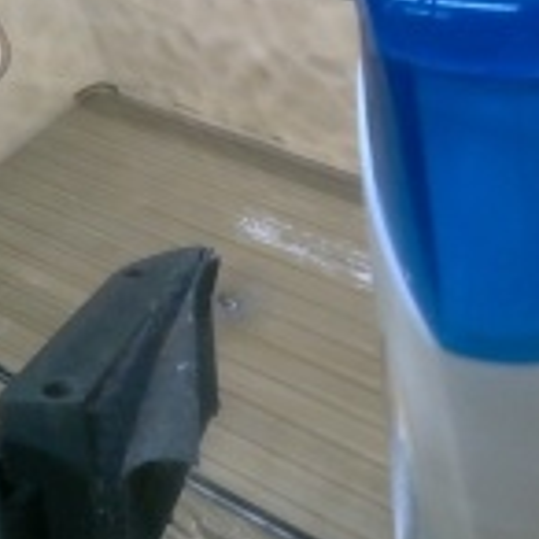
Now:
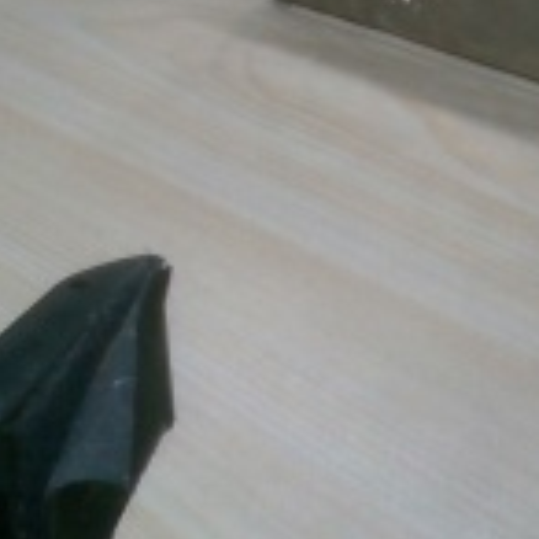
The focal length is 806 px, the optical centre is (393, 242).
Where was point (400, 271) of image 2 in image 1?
out of view
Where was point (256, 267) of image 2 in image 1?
out of view
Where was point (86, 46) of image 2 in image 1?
out of view
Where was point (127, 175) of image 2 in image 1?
out of view
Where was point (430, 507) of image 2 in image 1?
out of view
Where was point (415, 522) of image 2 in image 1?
out of view
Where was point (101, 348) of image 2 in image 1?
on the gripper
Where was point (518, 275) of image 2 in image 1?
out of view
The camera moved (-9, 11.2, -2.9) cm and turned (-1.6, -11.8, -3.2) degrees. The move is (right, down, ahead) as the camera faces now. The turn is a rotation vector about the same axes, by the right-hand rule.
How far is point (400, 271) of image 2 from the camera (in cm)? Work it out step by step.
Match in image 1: out of view, so can't triangulate
Depth by eye ≈ 22.2 cm
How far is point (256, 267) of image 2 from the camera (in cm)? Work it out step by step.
Match in image 1: out of view, so can't triangulate
Depth by eye ≈ 23.2 cm
